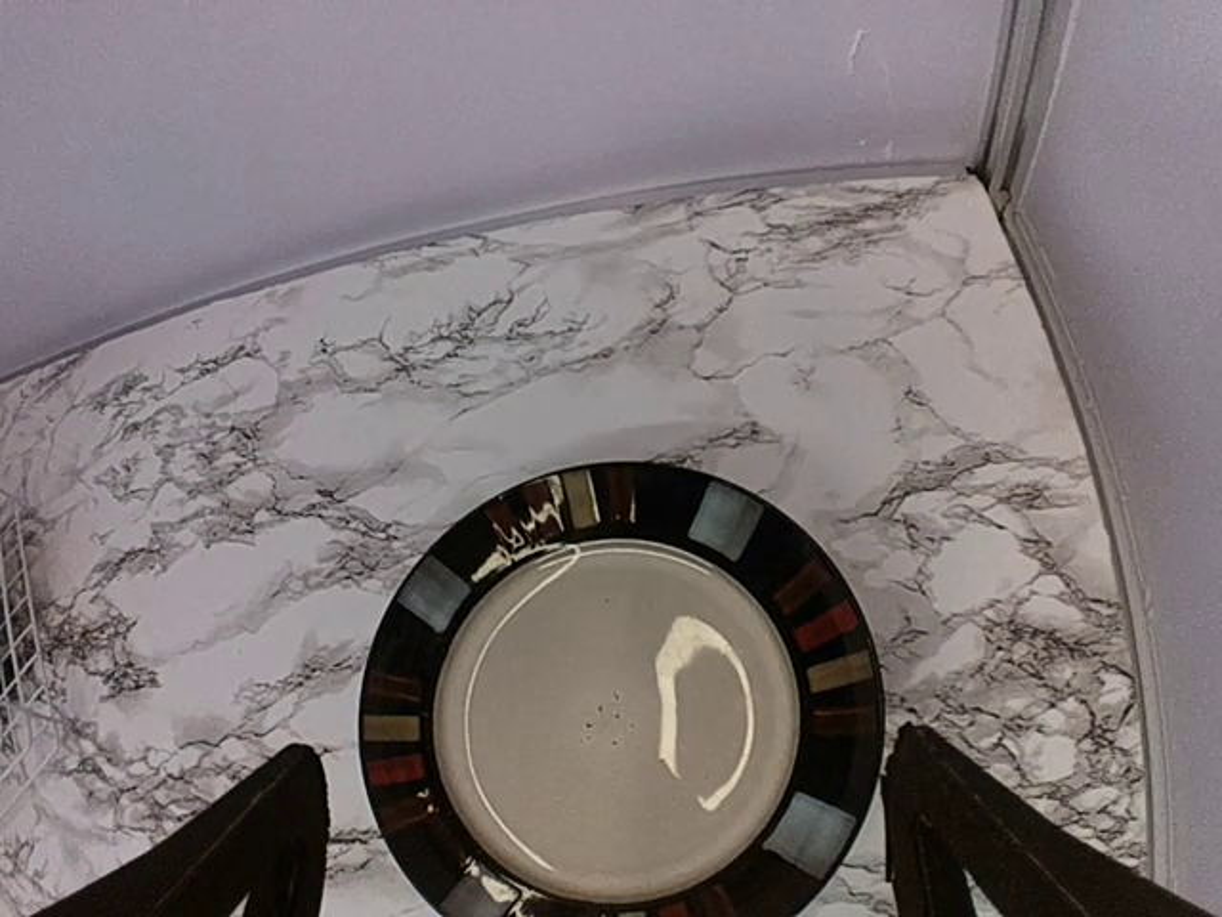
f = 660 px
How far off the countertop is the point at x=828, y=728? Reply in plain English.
It's 35 millimeters up.
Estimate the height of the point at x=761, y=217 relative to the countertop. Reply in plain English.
Its height is 0 millimeters.
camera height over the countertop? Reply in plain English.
The camera is at 302 millimeters.
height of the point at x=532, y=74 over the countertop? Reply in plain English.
It's 99 millimeters up.
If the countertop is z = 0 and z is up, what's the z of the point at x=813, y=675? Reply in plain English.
Its height is 33 millimeters.
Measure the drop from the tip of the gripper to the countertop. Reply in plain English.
The tips are 198 millimeters up.
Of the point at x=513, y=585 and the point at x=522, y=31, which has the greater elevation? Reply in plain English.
It's the point at x=522, y=31.
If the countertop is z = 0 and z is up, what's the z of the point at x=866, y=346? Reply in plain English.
It's 0 millimeters up.
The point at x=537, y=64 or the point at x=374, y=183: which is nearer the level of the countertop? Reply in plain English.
It's the point at x=374, y=183.
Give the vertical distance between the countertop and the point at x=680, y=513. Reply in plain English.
Its height is 33 millimeters.
